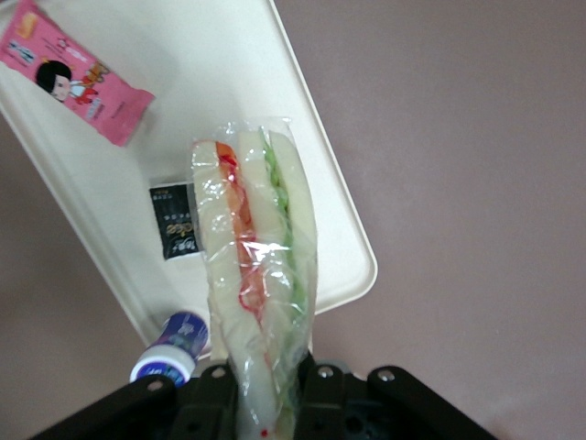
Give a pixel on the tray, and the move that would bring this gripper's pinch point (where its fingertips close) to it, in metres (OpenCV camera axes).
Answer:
(329, 210), offset (0.042, -0.064, 0.204)

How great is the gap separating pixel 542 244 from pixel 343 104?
26.1 centimetres

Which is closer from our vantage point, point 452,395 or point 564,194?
point 564,194

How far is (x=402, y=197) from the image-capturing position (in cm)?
35.9

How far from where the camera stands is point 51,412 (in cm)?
41.9

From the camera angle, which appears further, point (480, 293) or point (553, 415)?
point (553, 415)

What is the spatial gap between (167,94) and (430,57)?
0.813ft

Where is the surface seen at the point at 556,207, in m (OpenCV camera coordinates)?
(0.271, -0.013, 0.364)

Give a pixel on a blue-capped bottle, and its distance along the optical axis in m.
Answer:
(169,346), 0.324 m

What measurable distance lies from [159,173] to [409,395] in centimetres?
31.5

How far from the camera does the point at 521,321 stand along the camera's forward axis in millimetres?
399

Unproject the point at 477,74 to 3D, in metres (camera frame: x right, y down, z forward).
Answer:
(0.170, -0.137, 0.329)

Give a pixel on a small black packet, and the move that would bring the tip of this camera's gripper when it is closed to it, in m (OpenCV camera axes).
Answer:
(175,220), offset (-0.104, -0.053, 0.176)

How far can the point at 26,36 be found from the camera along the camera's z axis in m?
0.280

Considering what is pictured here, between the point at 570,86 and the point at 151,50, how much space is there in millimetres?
395

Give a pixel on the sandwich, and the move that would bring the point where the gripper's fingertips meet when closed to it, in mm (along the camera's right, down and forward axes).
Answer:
(255, 266), offset (-6, -36, -19)

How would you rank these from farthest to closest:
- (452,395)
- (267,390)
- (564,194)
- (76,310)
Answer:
(452,395)
(76,310)
(564,194)
(267,390)

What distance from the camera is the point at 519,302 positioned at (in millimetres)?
393

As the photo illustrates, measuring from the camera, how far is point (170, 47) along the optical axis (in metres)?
0.318

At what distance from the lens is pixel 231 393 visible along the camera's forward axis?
4.06 inches

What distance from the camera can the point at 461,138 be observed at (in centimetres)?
34.5
